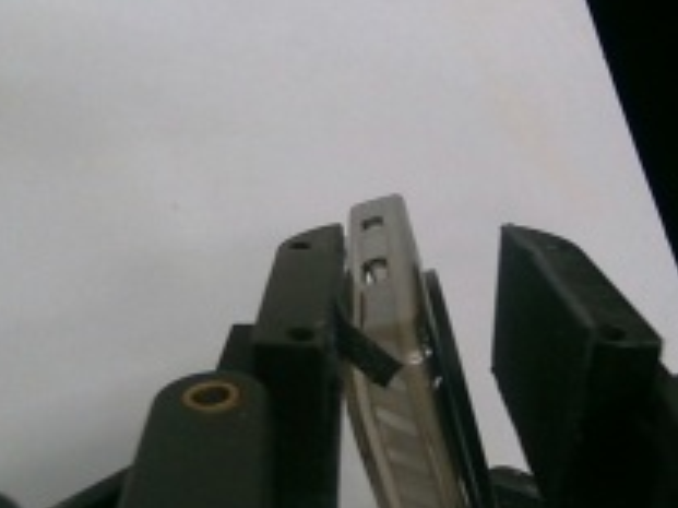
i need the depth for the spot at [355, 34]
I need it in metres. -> Maybe 0.303 meters.
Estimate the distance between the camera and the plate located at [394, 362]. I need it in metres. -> 0.093 meters or so.
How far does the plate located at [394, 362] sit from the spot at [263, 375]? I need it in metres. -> It's about 0.021 meters.
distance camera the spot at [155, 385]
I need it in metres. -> Looks like 0.204 meters.
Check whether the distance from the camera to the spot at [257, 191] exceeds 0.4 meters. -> No
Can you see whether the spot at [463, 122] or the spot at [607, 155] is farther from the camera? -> Probably the spot at [607, 155].
